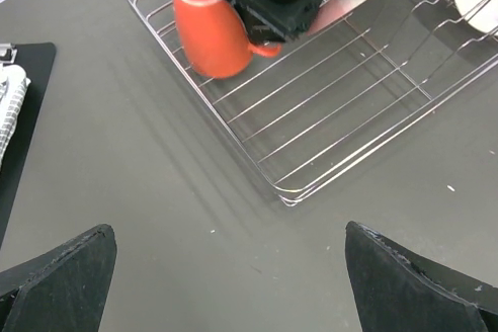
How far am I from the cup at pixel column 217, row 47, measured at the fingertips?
0.30 metres.
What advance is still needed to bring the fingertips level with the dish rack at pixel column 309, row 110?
0.28 metres.
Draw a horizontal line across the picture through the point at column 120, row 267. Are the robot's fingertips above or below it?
Above.
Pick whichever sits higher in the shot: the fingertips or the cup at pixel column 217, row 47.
The cup at pixel column 217, row 47.
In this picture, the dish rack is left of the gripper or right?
Right.
